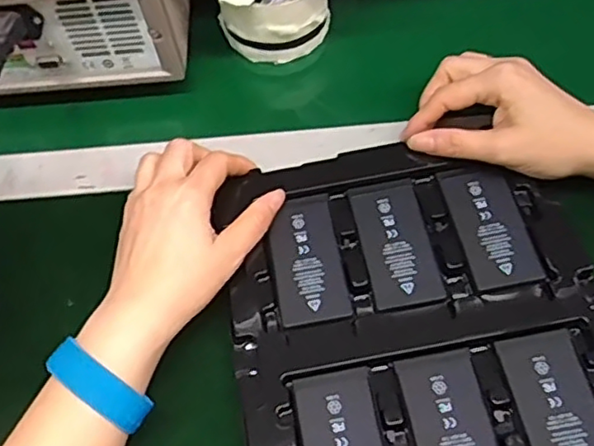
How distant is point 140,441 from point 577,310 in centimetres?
26.1

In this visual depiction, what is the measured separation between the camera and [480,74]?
404 millimetres

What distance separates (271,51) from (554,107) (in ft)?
0.694

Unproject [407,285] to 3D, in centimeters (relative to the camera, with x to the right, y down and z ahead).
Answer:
(6.7, 3.8, 38.7)

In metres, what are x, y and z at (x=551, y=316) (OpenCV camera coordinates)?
(0.148, 0.055, 0.371)

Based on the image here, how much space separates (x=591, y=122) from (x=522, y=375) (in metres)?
0.163

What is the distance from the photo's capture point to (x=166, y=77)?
0.467 meters

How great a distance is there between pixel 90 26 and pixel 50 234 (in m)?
0.144

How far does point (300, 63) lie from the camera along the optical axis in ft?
1.673

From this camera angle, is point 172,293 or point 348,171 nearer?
point 172,293

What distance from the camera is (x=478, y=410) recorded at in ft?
1.140

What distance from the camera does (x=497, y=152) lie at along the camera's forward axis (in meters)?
0.404

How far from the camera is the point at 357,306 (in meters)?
0.383

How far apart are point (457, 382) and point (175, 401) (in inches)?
6.28

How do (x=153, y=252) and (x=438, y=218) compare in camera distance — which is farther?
(x=438, y=218)

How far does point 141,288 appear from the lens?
0.354 meters

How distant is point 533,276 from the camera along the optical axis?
0.383m

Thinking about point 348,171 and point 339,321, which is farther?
point 348,171

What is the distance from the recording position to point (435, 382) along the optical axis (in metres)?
0.357

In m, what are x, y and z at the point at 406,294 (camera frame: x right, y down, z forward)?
(0.066, 0.043, 0.384)

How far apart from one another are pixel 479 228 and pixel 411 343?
0.089 m
